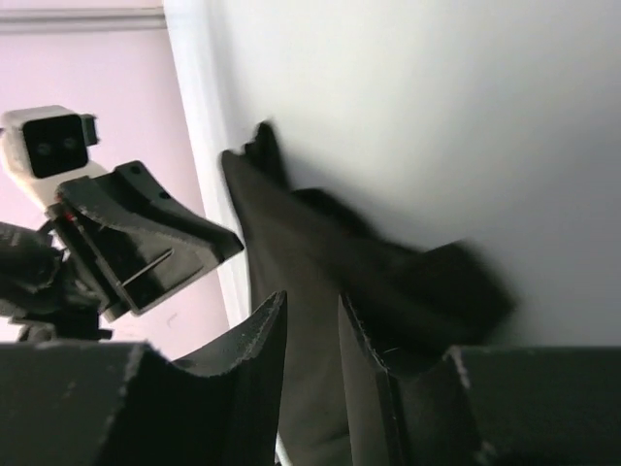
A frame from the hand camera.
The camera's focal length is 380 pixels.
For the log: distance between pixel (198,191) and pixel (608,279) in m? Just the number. 0.816
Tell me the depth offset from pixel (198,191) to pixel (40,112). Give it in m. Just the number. -0.559
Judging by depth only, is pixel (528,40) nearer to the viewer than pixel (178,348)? yep
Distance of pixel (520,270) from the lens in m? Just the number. 0.102
